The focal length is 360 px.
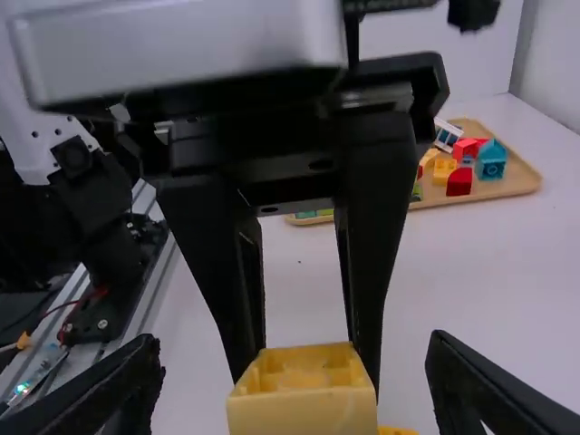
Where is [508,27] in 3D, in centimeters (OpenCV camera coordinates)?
(44.1, -39.3, 71.3)

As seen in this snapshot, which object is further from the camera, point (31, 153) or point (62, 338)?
point (62, 338)

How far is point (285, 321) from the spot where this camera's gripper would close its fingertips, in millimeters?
308

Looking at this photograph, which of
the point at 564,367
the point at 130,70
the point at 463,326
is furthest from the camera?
the point at 463,326

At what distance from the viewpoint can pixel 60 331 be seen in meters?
0.375

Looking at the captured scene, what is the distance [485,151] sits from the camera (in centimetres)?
55.3

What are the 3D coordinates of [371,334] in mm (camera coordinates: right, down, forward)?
(23, 32, 101)

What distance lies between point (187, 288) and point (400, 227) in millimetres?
412

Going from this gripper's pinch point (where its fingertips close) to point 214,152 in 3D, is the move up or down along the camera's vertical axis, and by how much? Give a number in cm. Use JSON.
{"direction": "up", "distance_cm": 5.4}

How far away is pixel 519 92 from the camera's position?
775 millimetres

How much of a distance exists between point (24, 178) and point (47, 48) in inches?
14.08

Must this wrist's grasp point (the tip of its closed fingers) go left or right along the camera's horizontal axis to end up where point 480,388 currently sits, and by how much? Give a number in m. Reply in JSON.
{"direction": "right", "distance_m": 0.036}

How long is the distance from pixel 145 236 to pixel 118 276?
8.2 cm

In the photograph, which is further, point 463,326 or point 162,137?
point 463,326

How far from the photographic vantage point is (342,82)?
3.98 inches

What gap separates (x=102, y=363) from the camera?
7.4cm

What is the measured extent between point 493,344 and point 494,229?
6.91 inches

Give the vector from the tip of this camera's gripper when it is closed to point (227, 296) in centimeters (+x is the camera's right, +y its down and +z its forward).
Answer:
(-1.9, -1.4, 0.6)

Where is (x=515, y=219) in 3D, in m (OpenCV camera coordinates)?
(0.289, -0.003, 0.455)

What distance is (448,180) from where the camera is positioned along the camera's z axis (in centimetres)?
49.8

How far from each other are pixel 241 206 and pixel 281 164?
2.5cm

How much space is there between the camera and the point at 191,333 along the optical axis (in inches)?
15.89

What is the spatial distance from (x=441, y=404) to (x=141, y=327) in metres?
0.388

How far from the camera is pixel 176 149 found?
0.326 ft

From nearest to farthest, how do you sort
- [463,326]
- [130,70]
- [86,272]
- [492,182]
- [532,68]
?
[130,70] → [463,326] → [86,272] → [492,182] → [532,68]

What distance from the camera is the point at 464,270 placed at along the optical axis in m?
0.404

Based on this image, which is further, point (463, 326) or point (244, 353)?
point (463, 326)
